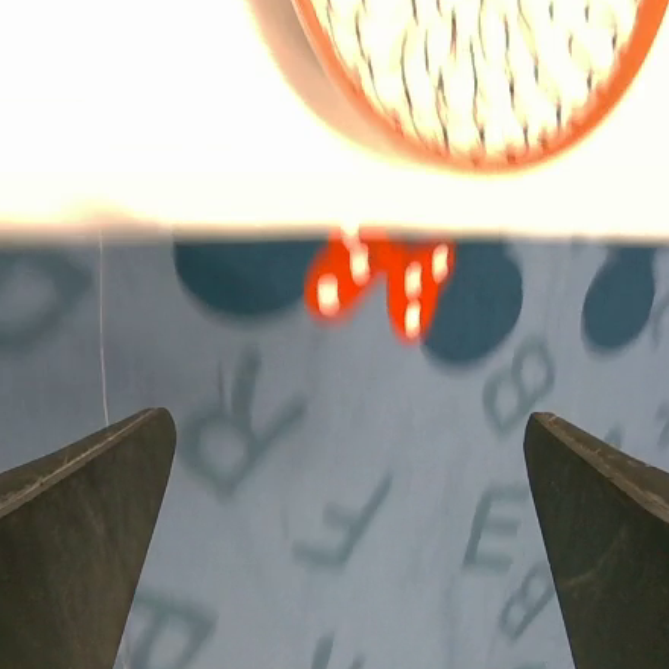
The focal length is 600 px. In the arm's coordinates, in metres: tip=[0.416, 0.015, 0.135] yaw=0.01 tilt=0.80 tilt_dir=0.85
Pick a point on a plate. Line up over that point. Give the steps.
Plate: pixel (476, 64)
Where the gripper would land: (199, 324)
Error right in the image ≈ 0.135 m
Error up in the image ≈ 0.105 m
Image right, in the arm's axes = (cos(yaw), sin(yaw)) = (cos(0.01), sin(0.01)) = (1.000, 0.010)
Image up, in the arm's axes = (-sin(yaw), cos(yaw)) = (-0.010, 1.000)
Move = error right × image right + error up × image up = 0.135 × (1.000, 0.010) + 0.105 × (-0.010, 1.000) = (0.134, 0.106) m
Goal = tip + move = (0.416, 0.015) + (0.134, 0.106) = (0.550, 0.121) m
Distance to move = √(0.134² + 0.106²) = 0.171 m
Lined up to begin with (within 0.02 m)? 0.171 ≥ 0.02, so no
